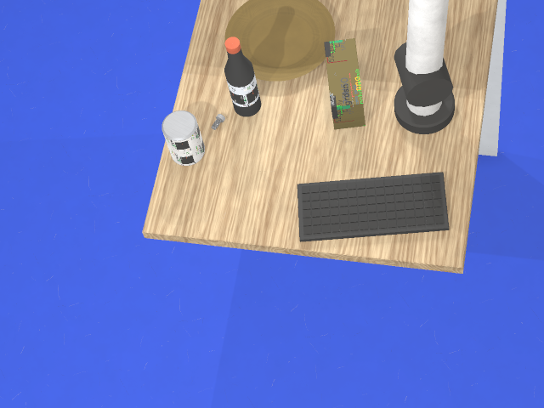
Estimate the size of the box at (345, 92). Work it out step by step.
Real span ≈ 18.6 cm
Edge pixels: (339, 40), (349, 127)
Span in the image = √((349 − 339)² + (127 − 40)²) = 88 px
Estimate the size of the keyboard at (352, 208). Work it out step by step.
Real span ≈ 29.8 cm
Edge pixels: (299, 212), (445, 201)
Span in the image = √((445 − 299)² + (212 − 201)²) = 146 px
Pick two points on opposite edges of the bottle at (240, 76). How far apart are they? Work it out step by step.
Real span ≈ 5.8 cm
Edge pixels: (227, 80), (254, 73)
Span in the image = √((254 − 227)² + (80 − 73)²) = 28 px
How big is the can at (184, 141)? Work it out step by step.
Real span ≈ 12.3 cm
Edge pixels: (174, 111), (192, 164)
Span in the image = √((192 − 174)² + (164 − 111)²) = 56 px
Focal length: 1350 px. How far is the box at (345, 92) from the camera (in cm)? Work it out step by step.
Distance = focal length × real span / span in the image = 1350 × 18.6 / 88 = 285.3 cm
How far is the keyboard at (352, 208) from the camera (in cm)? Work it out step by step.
Distance = focal length × real span / span in the image = 1350 × 29.8 / 146 = 275.5 cm
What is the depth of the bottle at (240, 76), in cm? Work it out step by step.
Distance = focal length × real span / span in the image = 1350 × 5.8 / 28 = 279.6 cm
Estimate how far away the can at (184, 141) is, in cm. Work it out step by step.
Distance = focal length × real span / span in the image = 1350 × 12.3 / 56 = 296.5 cm
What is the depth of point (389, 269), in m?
3.72
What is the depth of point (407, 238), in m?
2.71
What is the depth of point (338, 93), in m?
2.79
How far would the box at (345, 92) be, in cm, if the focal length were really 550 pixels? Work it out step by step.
Distance = focal length × real span / span in the image = 550 × 18.6 / 88 = 116.2 cm
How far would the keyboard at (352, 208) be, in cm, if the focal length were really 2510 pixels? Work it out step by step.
Distance = focal length × real span / span in the image = 2510 × 29.8 / 146 = 512.3 cm
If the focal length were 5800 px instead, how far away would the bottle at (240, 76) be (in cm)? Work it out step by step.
Distance = focal length × real span / span in the image = 5800 × 5.8 / 28 = 1201.4 cm
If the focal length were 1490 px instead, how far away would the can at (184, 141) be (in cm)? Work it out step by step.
Distance = focal length × real span / span in the image = 1490 × 12.3 / 56 = 327.3 cm
